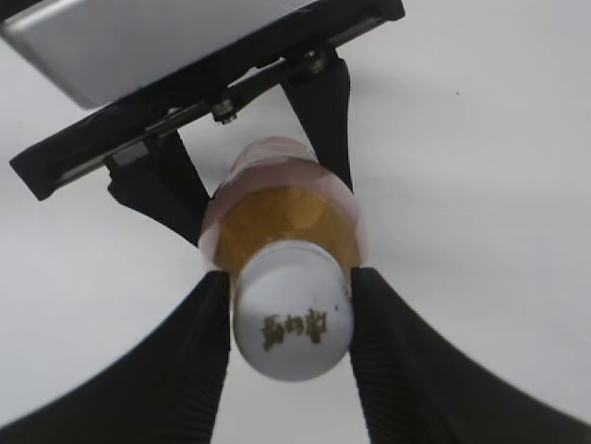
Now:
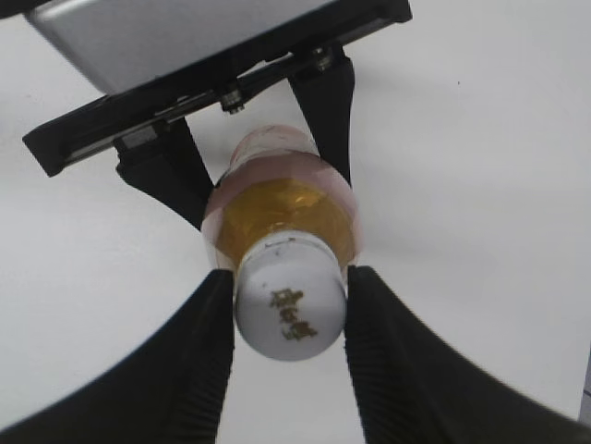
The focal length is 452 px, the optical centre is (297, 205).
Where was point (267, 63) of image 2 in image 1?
[258, 69]
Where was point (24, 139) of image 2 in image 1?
[11, 163]
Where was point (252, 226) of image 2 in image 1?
[248, 239]
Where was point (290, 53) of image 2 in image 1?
[282, 58]
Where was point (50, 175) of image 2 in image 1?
[40, 199]
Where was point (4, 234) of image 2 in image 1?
[1, 263]
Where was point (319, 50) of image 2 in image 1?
[311, 53]
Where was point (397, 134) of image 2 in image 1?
[398, 141]
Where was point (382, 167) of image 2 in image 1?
[385, 176]
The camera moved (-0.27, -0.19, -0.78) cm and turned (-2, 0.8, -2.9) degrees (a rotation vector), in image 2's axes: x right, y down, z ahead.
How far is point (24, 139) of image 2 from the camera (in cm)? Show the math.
Same point in image 1: (11, 163)
Lens distortion: small
With the camera's turn undone = (11, 163) rotated by (2, -0.8, 2.9) degrees = (4, 132)
Shift in x = 4 − 24 = -20 px
Pixels from centre = 4 − 297 = -293 px
Depth = (focal length × move right − pixels from centre × move ahead) ÷ shift = (452 × (-0.27) − (-293) × (-0.78)) ÷ (-20) = (-122.04 − 228.54) ÷ (-20) = -350.58 ÷ (-20) = 17.5 cm
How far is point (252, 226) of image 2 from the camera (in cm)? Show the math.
Same point in image 1: (248, 239)
Lens distortion: small
With the camera's turn undone = (248, 239) rotated by (2, -0.8, 2.9) degrees = (240, 221)
Shift in x = 240 − 252 = -12 px
Pixels from centre = 240 − 297 = -57 px
Depth = (focal length × move right − pixels from centre × move ahead) ÷ shift = (452 × (-0.27) − (-57) × (-0.78)) ÷ (-12) = (-122.04 − 44.46) ÷ (-12) = -166.5 ÷ (-12) = 13.9 cm
